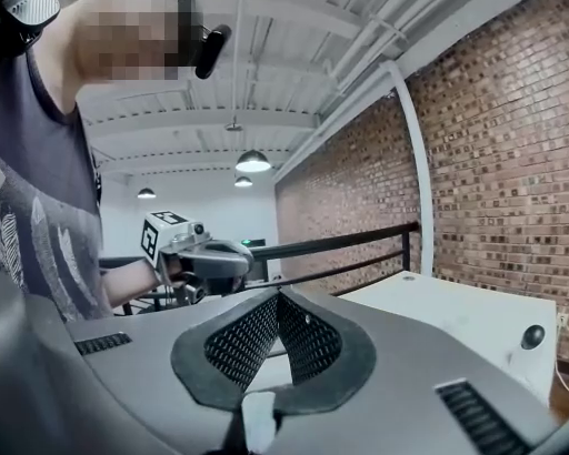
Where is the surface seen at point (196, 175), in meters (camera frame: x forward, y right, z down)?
(4.165, -2.464, -1.410)

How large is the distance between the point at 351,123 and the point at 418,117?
93.5 centimetres

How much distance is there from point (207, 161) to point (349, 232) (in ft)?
11.542

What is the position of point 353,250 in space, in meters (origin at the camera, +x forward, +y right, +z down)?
(2.190, 0.926, 0.314)

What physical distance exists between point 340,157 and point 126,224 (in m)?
5.725

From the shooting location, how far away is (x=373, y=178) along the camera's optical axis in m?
1.683

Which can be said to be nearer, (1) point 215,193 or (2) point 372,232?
(2) point 372,232

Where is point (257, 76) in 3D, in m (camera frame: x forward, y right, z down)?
(1.479, -0.292, -1.755)

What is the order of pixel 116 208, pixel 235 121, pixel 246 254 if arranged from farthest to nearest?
1. pixel 116 208
2. pixel 235 121
3. pixel 246 254

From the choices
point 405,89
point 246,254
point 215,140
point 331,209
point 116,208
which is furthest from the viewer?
point 116,208

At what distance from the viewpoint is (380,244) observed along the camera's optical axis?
1.741 metres

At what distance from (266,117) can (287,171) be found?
199.4 cm

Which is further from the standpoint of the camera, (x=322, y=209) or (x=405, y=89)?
(x=322, y=209)

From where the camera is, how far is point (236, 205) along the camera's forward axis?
4.594m

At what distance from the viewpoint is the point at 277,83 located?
165.2cm

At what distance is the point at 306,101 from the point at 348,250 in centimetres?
227.5

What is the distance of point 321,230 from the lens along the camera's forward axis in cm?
293.1

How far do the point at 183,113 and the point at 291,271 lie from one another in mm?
4437

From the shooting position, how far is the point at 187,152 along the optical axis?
3.439 m

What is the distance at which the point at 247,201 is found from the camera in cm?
467.1

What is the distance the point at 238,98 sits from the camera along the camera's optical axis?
6.124 ft

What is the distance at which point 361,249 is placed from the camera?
6.706 feet

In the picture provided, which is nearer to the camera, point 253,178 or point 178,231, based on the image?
point 178,231
